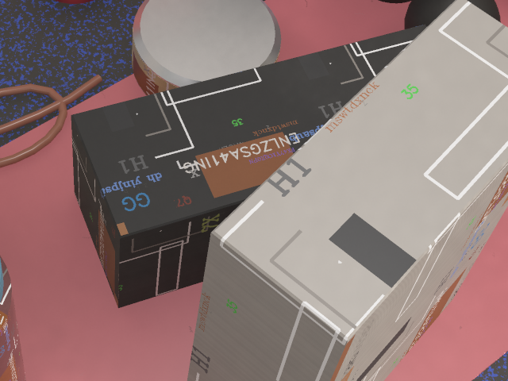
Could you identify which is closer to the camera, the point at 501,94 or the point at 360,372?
the point at 501,94

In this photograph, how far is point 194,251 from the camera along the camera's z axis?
1.794 ft

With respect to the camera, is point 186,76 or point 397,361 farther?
point 186,76

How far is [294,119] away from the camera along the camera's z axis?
0.553m

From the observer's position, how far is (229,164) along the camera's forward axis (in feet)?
1.751

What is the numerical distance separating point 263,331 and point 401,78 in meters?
0.109

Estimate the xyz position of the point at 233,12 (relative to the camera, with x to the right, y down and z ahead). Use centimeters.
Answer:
(-1.2, -10.3, 63.7)

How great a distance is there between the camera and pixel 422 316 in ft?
1.684

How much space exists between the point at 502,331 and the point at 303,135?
153 millimetres

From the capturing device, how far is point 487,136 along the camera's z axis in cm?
40.9

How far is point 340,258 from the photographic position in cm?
37.4

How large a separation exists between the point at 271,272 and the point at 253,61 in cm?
27.0

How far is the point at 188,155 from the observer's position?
0.534 metres

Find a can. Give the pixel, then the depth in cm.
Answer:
(200, 40), 62.3 cm

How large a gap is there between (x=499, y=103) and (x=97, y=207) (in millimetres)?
214

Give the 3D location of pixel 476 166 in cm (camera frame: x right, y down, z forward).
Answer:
(8.1, -0.9, 40.1)

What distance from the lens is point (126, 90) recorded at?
0.642m

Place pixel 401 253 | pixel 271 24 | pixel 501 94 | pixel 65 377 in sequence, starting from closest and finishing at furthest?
1. pixel 401 253
2. pixel 501 94
3. pixel 65 377
4. pixel 271 24
